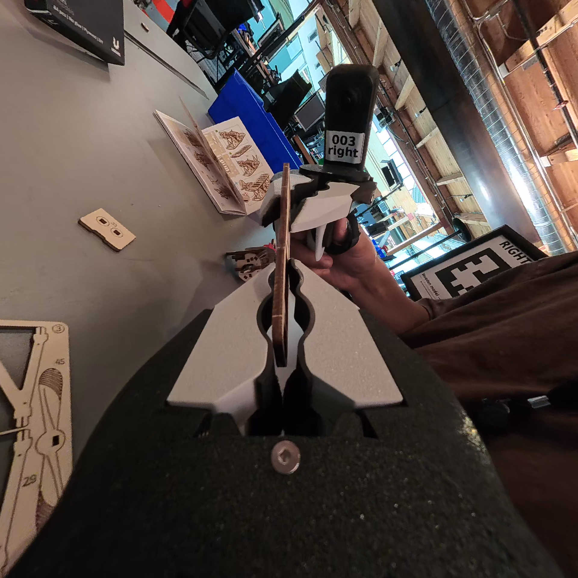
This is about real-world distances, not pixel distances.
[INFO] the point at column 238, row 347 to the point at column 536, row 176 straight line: 4.41 m
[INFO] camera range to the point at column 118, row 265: 0.17 m
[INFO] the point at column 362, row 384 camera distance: 0.07 m
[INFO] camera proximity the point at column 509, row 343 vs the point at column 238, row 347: The point at column 238, row 347
